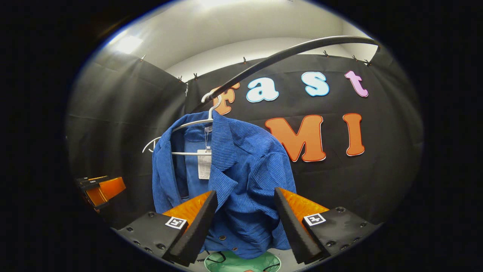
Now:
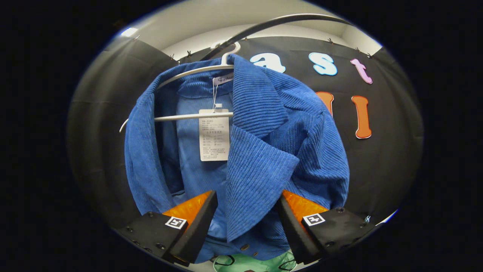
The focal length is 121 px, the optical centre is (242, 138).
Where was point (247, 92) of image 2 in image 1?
[217, 147]
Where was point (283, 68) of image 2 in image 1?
[277, 93]
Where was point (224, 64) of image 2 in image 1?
[210, 118]
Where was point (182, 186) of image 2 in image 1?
[187, 192]
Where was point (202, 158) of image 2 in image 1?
[199, 177]
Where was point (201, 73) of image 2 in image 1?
[197, 124]
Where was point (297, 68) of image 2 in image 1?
[290, 92]
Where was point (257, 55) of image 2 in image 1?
[254, 81]
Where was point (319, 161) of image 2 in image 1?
[260, 185]
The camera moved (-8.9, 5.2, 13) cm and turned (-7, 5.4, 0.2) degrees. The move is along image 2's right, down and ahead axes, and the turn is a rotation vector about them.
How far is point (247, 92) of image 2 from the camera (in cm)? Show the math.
Match in image 1: (217, 147)
Lens distortion: too large to triangulate
Depth ≈ 13.5 cm
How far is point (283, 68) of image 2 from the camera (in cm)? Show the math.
Match in image 1: (277, 93)
Lens distortion: too large to triangulate
Depth ≈ 62.1 cm
